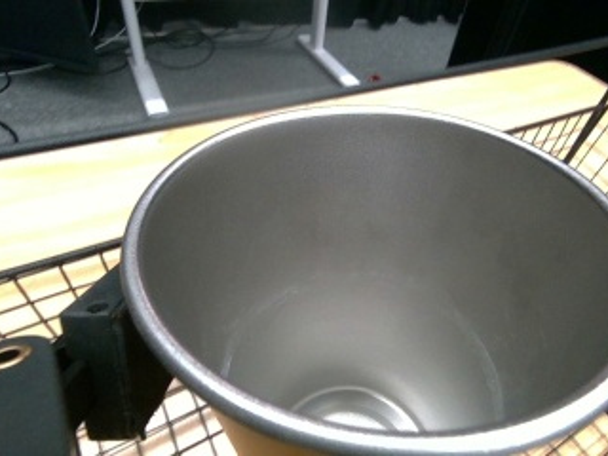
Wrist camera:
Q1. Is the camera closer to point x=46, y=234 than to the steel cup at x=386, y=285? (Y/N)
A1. N.

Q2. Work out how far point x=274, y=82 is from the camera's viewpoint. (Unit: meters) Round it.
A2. Its depth is about 1.60 meters.

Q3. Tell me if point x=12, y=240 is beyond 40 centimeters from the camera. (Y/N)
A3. N.

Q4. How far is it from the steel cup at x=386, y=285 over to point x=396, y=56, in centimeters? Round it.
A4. Around 199 centimeters, point to point.

